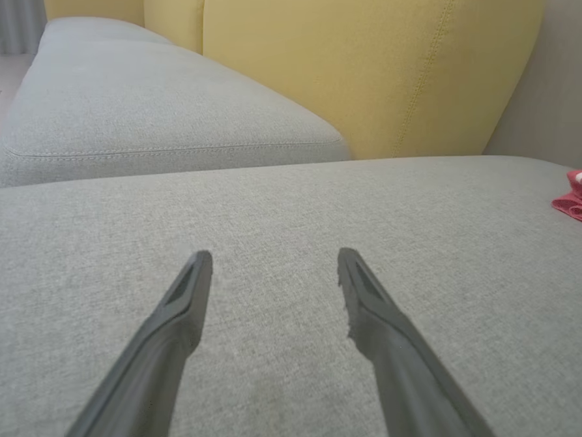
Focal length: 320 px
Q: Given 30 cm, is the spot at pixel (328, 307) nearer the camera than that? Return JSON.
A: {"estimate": true}
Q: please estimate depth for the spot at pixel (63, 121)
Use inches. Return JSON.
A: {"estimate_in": 15.6}
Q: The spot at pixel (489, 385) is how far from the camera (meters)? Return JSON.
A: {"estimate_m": 0.131}
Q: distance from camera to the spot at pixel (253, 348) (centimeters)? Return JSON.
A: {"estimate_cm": 12.7}
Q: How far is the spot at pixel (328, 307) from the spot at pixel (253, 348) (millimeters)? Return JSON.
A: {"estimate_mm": 44}
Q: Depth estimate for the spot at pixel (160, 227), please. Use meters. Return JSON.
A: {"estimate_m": 0.192}
